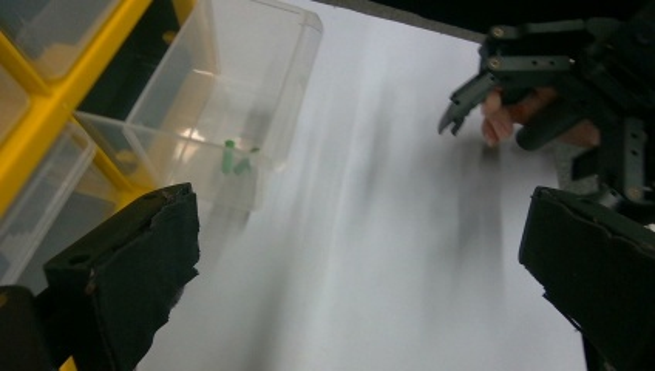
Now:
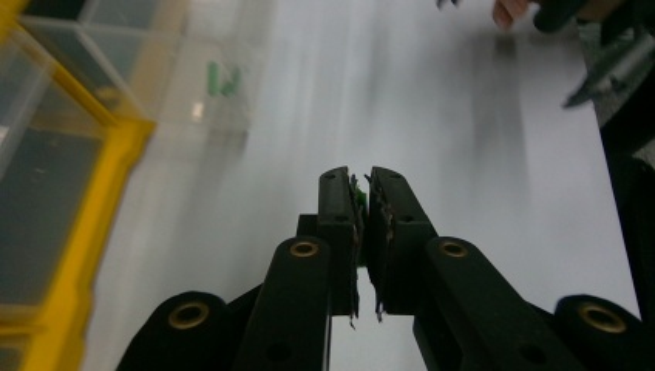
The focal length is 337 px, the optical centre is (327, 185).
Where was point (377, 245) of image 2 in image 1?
on the gripper
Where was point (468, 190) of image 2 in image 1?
[449, 286]
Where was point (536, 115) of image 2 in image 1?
[514, 220]
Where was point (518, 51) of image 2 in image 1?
[501, 157]
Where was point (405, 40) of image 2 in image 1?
[404, 136]
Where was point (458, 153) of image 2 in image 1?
[442, 249]
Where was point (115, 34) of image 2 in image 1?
[157, 133]
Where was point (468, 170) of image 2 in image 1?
[450, 267]
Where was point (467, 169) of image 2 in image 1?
[449, 265]
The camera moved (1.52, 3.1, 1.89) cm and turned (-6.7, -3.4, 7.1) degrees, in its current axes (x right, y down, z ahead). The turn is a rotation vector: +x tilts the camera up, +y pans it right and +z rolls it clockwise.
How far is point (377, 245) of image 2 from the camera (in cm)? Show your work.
In image 1: it moves with the camera, so can't triangulate
Depth ≈ 8.7 cm
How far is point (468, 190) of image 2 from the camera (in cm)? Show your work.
In image 1: (449, 286)
Lens distortion: small
Without the rotation = (449, 286) rotated by (6.7, 3.4, -7.1) degrees = (478, 229)
Parallax in y = 229 − 190 = 39 px
Pixels from centre = 229 − 185 = 44 px
Depth = (focal length × move down − pixels from centre × move ahead) ÷ parallax = (337 × 3.1 − 44 × 1.89) ÷ 39 = (1044.7 − 83.16) ÷ 39 = 961.54 ÷ 39 = 24.7 cm
